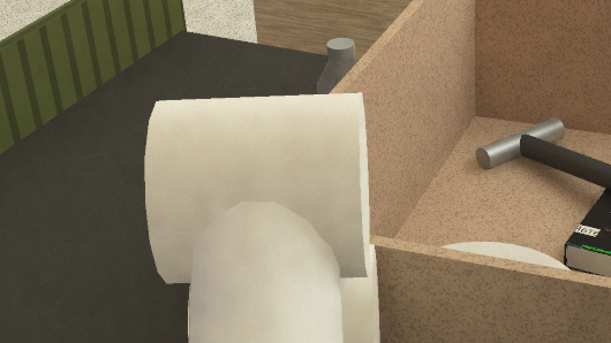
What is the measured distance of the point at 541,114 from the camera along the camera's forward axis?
1399mm

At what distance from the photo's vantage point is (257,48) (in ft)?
5.45

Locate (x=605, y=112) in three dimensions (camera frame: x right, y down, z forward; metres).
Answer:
(0.345, -0.068, 1.363)

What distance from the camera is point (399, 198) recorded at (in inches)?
48.08

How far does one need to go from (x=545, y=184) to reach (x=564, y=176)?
0.088 ft

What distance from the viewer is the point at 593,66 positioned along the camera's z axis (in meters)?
1.34

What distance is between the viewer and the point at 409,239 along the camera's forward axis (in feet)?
4.00

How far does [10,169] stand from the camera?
141.9 centimetres

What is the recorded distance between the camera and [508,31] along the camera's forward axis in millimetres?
1364

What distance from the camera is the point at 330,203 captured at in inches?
25.23

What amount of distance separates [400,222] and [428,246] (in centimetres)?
41.2

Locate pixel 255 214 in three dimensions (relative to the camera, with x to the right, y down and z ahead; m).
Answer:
(-0.027, 0.023, 0.640)
